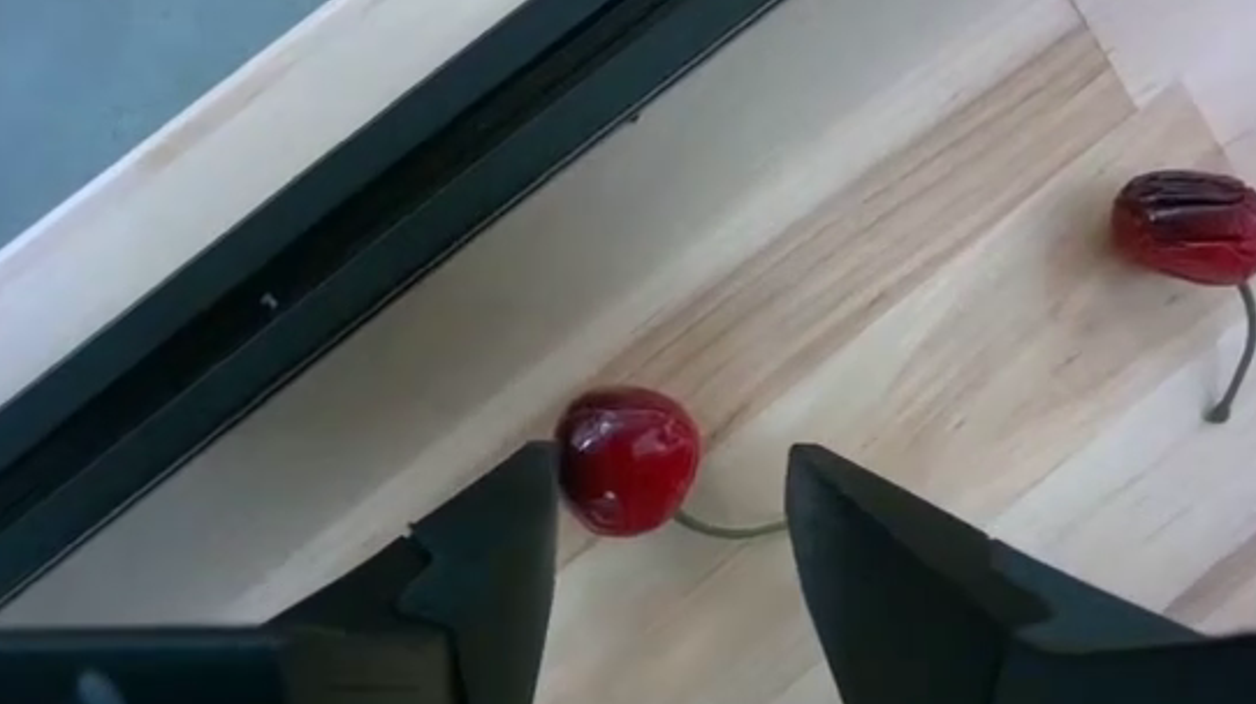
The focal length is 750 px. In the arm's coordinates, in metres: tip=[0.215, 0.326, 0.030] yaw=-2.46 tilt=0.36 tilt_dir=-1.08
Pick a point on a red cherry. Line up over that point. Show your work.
Red cherry: pixel (629, 438)
Going straight down, the gripper lands at: (672, 471)
Offset right in the image ≈ -0.007 m
Offset up in the image ≈ 0.006 m
Image right, in the arm's axes = (cos(yaw), sin(yaw)) = (cos(-2.46), sin(-2.46)) = (-0.777, -0.630)
Image up, in the arm's axes = (-sin(yaw), cos(yaw)) = (0.630, -0.777)
Move = offset right × image right + offset up × image up = -0.007 × (-0.777, -0.630) + 0.006 × (0.630, -0.777) = (0.009, 0.000) m
Target = tip + move = (0.215, 0.326) + (0.009, 0.000) = (0.224, 0.326) m
Distance to move = √(0.009² + 0.000²) = 0.009 m
Lined up to begin with (within 0.02 m)? 0.009 < 0.02, so yes
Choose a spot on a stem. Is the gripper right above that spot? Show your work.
Stem: pixel (1220, 413)
Going straight down, the gripper lands at: (672, 471)
Offset right in the image ≈ 0.107 m
Offset up in the image ≈ 0.006 m
Image right, in the arm's axes = (cos(yaw), sin(yaw)) = (cos(-2.46), sin(-2.46)) = (-0.777, -0.630)
Image up, in the arm's axes = (-sin(yaw), cos(yaw)) = (0.630, -0.777)
Move = offset right × image right + offset up × image up = 0.107 × (-0.777, -0.630) + 0.006 × (0.630, -0.777) = (-0.079, -0.072) m
Target = tip + move = (0.215, 0.326) + (-0.079, -0.072) = (0.136, 0.254) m
Distance to move = √((-0.079)² + (-0.072)²) = 0.107 m
Lined up (within 0.02 m)? 0.107 ≥ 0.02, so no
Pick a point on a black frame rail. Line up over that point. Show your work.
Black frame rail: pixel (161, 383)
Going straight down, the gripper lands at: (672, 471)
Offset right in the image ≈ -0.073 m
Offset up in the image ≈ 0.014 m
Image right, in the arm's axes = (cos(yaw), sin(yaw)) = (cos(-2.46), sin(-2.46)) = (-0.777, -0.630)
Image up, in the arm's axes = (-sin(yaw), cos(yaw)) = (0.630, -0.777)
Move = offset right × image right + offset up × image up = -0.073 × (-0.777, -0.630) + 0.014 × (0.630, -0.777) = (0.066, 0.035) m
Target = tip + move = (0.215, 0.326) + (0.066, 0.035) = (0.281, 0.361) m
Distance to move = √(0.066² + 0.035²) = 0.075 m
Lined up to begin with (within 0.02 m)? 0.075 ≥ 0.02, so no
